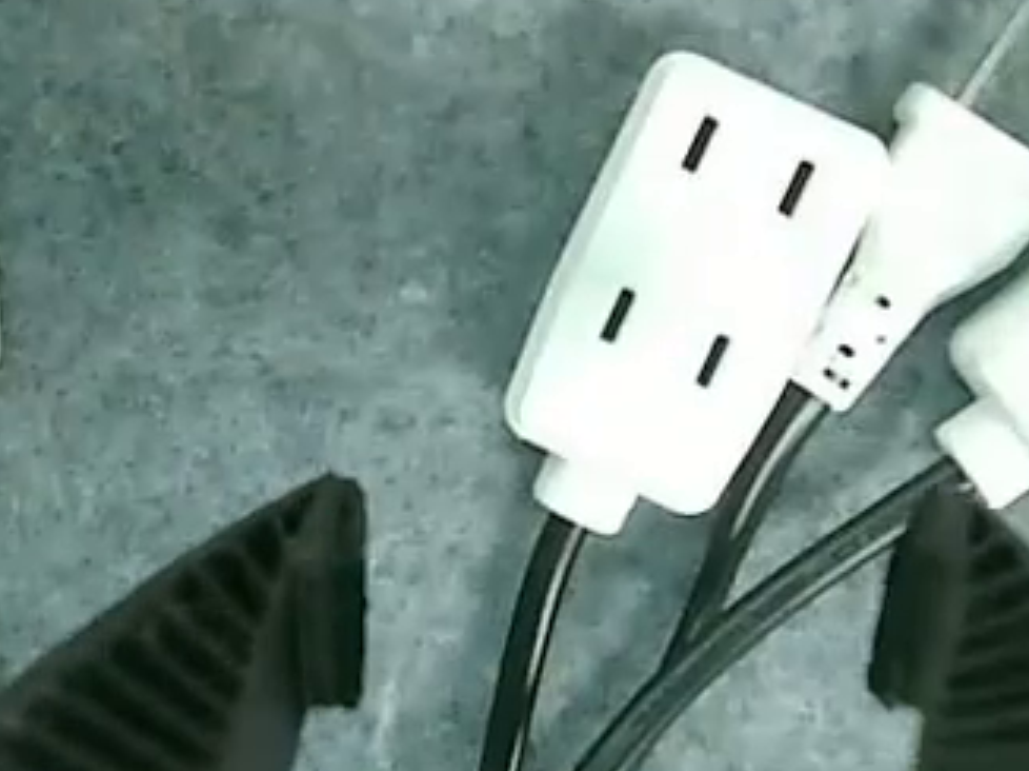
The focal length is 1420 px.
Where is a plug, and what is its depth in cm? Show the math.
Position in the image: (724, 216)
Edge pixels: (575, 519), (781, 95)
Span in pixels = sqrt((781 - 575)^2 + (519 - 95)^2) = 471 px
Physical span: about 5.5 cm
Depth = focal length * physical span / span in pixels = 1420 * 5.5 / 471 = 16.6 cm
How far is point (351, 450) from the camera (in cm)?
18.6
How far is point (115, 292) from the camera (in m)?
0.188
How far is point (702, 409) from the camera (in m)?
0.162
